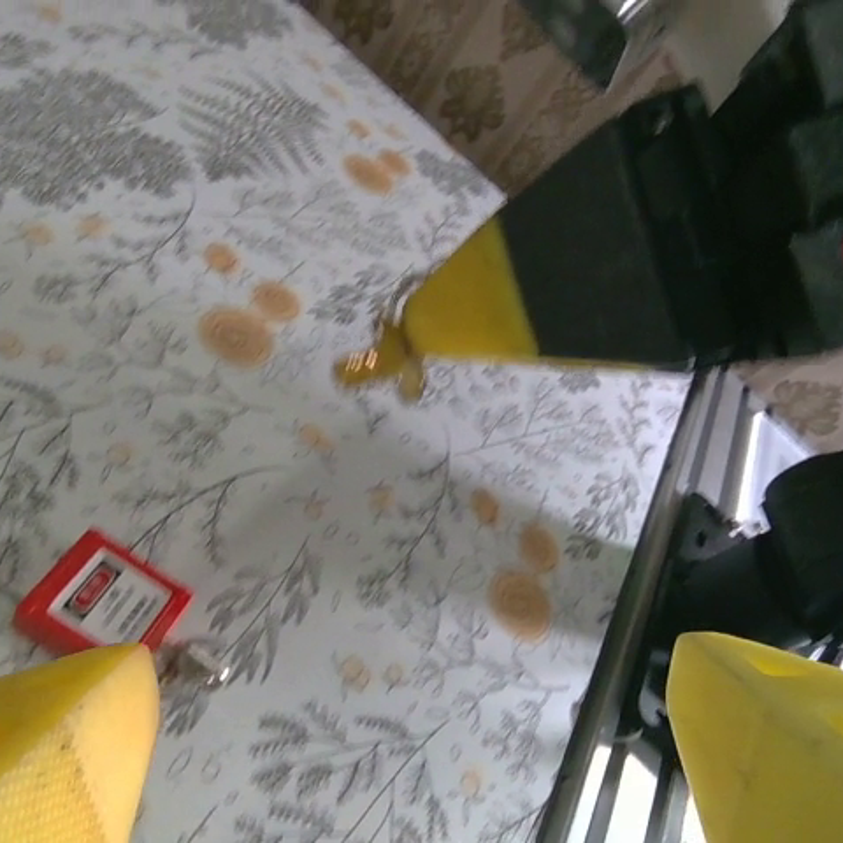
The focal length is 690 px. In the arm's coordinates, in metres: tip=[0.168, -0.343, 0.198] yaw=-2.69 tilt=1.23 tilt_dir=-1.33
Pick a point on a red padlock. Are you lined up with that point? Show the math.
Red padlock: pixel (104, 596)
Going straight down, the gripper lands: below the picture
Offset right in the picture ~ -0.031 m
Offset up in the picture ~ 0.074 m
Picture right, in the arm's axes = (cos(yaw), sin(yaw)) = (cos(-2.69), sin(-2.69)) = (-0.900, -0.436)
Picture up, in the arm's axes = (-sin(yaw), cos(yaw)) = (0.436, -0.900)
Move = offset right * picture right + offset up * picture up = -0.031 * (-0.900, -0.436) + 0.074 * (0.436, -0.900) = (0.060, -0.053) m
Goal = tip + move = (0.168, -0.343) + (0.060, -0.053) = (0.228, -0.396) m
Length of the move = sqrt(0.060**2 + (-0.053)**2) = 0.080 m
Lined up (within 0.02 m)? 0.080 >= 0.02, so no
